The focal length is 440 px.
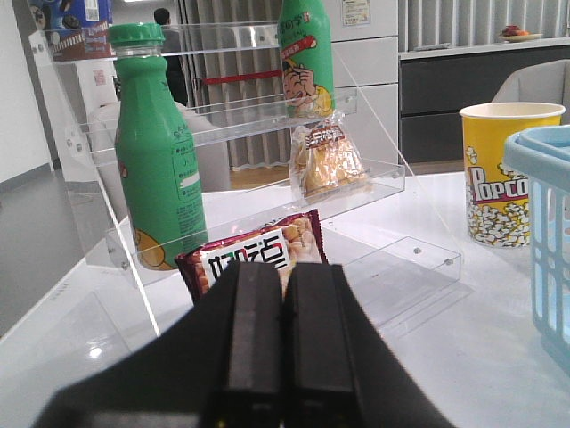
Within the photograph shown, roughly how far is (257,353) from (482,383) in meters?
0.35

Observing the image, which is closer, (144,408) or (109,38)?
(144,408)

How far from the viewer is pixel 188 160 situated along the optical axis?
37.4cm

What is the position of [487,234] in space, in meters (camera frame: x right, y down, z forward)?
(0.271, 0.055, 0.591)

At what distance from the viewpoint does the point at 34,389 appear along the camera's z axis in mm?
407

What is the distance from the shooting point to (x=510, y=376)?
0.37 m

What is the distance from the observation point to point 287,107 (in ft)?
1.72

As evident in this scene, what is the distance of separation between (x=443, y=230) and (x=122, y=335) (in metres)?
0.47

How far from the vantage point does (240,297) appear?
97 mm

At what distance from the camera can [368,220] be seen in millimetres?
727

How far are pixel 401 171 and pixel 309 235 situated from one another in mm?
198

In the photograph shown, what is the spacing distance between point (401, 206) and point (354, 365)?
0.72 m

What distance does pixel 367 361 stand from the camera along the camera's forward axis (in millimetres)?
78

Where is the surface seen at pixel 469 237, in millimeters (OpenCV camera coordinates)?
(263, 62, 627)

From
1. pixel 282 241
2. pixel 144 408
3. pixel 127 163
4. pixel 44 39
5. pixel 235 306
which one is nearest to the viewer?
pixel 144 408

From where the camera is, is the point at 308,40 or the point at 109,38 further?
the point at 308,40

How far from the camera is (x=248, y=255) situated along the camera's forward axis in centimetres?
37.2

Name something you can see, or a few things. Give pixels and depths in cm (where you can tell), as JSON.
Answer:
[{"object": "popcorn cup", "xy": [503, 170]}, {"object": "green bottle", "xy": [160, 152], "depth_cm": 35.6}, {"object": "bread", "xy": [328, 160], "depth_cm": 49.5}, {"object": "maroon-edged cracker packet", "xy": [255, 255]}]
